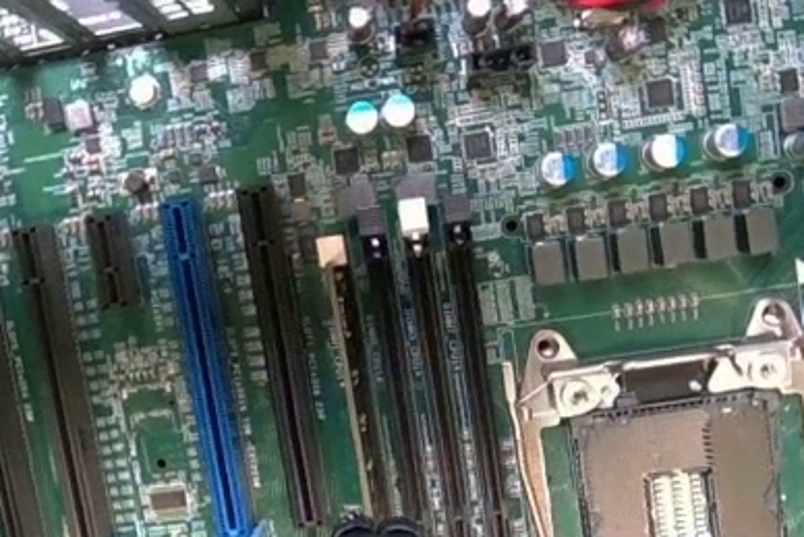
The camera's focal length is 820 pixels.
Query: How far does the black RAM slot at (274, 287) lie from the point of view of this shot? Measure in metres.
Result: 0.208
